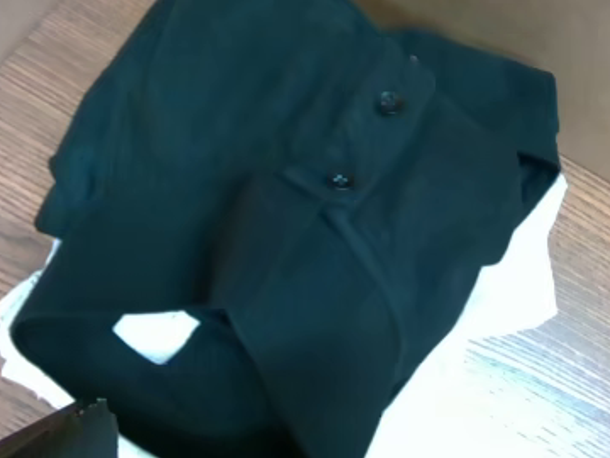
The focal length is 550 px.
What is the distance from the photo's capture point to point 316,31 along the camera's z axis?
0.249m

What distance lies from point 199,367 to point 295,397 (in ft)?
0.169

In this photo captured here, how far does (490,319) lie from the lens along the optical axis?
0.313 metres

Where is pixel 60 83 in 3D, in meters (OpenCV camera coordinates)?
(-0.173, -0.104, 0.423)

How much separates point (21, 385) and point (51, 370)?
138 millimetres

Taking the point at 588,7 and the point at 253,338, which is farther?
the point at 588,7

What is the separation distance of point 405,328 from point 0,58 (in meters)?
0.355

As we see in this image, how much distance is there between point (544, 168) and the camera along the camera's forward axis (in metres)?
0.295

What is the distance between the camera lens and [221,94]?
25.5cm

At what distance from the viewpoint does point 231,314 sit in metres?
0.222

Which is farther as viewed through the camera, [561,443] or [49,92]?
[49,92]

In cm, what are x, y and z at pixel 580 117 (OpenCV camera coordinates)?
(19.0, -7.7, 35.7)

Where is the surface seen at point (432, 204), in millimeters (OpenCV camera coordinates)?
(54, -10, 228)

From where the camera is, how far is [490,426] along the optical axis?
0.358m

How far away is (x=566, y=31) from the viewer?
0.294 m

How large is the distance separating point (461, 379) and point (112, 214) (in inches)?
9.70

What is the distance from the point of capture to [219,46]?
0.854ft

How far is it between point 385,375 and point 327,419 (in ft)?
0.116

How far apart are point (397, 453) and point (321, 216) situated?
209 mm

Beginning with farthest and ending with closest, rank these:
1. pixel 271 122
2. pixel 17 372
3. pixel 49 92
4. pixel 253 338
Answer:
1. pixel 49 92
2. pixel 17 372
3. pixel 271 122
4. pixel 253 338

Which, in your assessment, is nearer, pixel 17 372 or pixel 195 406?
pixel 195 406

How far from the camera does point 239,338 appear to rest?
245mm

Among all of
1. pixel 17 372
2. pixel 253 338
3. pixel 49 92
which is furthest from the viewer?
pixel 49 92
